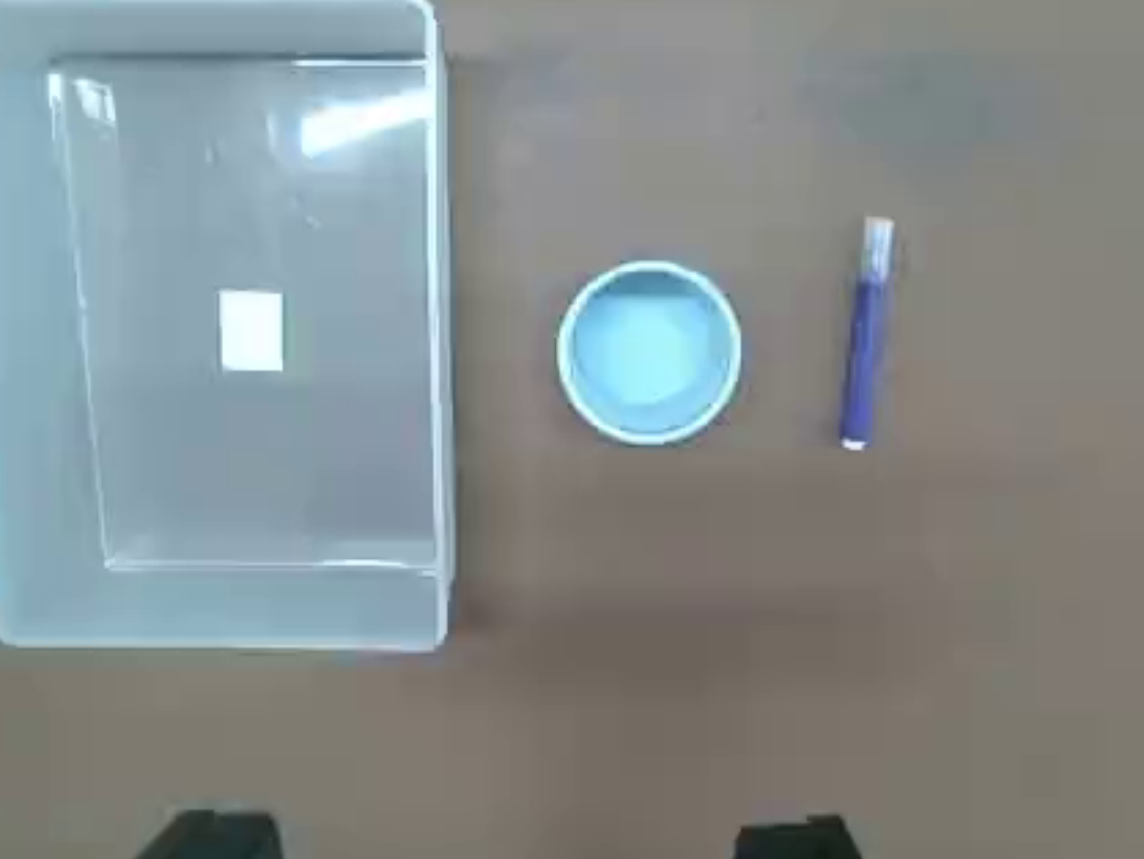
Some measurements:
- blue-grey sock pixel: Blue-grey sock not visible
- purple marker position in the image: (865,338)
